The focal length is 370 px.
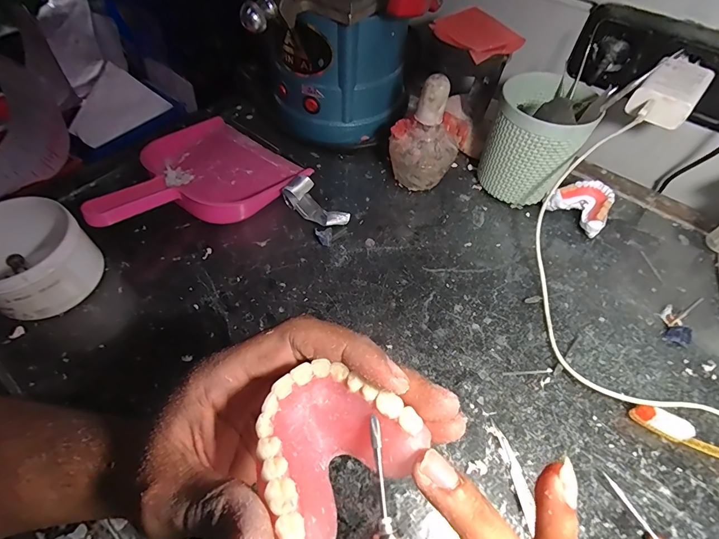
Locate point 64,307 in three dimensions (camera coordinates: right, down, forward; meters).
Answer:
(-0.261, 0.033, 0.330)

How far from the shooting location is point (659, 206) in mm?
442

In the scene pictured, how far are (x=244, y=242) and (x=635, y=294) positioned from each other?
395 millimetres

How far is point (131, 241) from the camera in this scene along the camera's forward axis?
1.266 feet

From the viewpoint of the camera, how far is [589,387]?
0.31 metres

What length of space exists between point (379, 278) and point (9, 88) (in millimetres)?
600

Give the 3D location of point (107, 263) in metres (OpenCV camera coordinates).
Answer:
(-0.245, -0.006, 0.363)

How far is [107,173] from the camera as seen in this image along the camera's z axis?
0.44 metres

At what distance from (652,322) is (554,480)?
12.28 inches

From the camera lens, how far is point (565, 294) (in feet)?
1.19

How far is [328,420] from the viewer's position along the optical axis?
142mm

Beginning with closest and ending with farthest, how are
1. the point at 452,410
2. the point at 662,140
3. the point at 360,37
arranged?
the point at 452,410
the point at 360,37
the point at 662,140

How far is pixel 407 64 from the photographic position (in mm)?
569

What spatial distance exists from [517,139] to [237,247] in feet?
0.98

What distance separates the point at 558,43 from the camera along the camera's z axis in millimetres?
443

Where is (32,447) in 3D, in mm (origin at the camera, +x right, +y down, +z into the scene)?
(-173, 94, 198)

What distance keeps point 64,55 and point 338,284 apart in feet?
2.18

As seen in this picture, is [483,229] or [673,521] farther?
[483,229]

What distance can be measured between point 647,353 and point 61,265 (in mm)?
504

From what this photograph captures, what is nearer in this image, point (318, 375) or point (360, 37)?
point (318, 375)

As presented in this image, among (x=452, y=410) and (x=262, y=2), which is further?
(x=262, y=2)

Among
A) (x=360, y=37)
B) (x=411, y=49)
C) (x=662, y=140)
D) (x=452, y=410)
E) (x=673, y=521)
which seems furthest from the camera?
(x=411, y=49)

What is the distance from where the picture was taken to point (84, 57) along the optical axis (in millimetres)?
639
